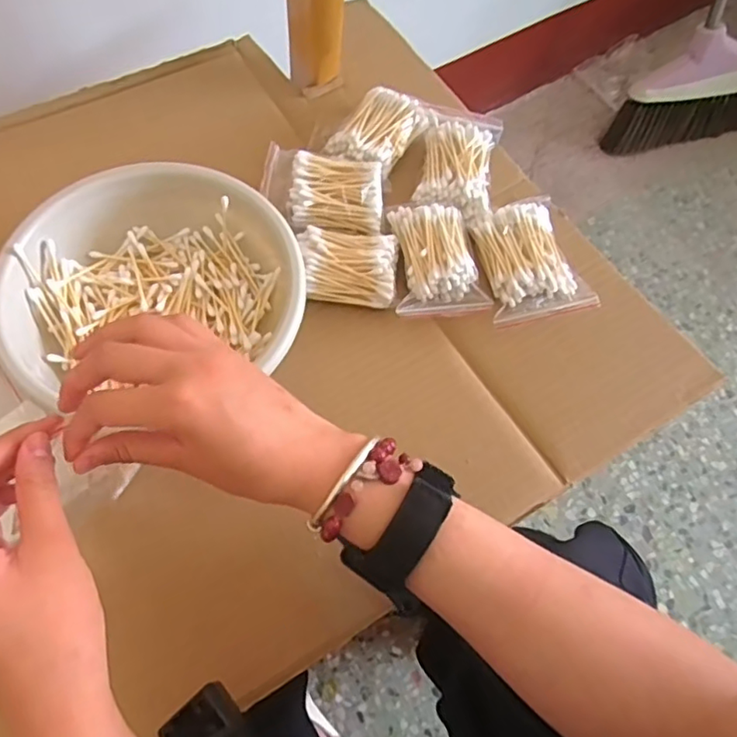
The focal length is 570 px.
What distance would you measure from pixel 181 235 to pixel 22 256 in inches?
4.30

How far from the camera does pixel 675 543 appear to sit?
32.44 inches

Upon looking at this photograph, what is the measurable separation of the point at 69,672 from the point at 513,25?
1229 mm

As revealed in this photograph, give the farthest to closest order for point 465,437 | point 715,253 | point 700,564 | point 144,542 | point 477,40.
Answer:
1. point 477,40
2. point 715,253
3. point 700,564
4. point 465,437
5. point 144,542

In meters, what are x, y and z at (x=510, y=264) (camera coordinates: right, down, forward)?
(0.109, -0.079, 0.437)

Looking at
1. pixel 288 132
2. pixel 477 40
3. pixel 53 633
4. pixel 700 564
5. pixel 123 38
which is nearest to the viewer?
pixel 53 633

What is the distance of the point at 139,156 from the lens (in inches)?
20.45

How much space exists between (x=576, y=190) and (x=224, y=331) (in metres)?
0.855

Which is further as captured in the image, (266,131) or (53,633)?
(266,131)

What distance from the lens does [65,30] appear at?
0.622m

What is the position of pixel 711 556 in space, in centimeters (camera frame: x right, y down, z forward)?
(48.9, 26.9, 81.9)

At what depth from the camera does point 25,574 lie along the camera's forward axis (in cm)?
22.8

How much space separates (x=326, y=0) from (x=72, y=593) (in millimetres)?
457

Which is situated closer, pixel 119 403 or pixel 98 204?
pixel 119 403

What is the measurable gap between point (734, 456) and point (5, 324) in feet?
3.168

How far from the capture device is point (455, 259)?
42.4 cm

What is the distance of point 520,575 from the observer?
0.872 ft

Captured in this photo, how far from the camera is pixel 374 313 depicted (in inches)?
17.31

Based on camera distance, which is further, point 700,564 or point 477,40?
point 477,40

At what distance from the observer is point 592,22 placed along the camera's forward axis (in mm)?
1103

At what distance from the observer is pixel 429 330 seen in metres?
0.443

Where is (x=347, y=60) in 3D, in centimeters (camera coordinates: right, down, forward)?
(-2.0, -29.2, 54.3)
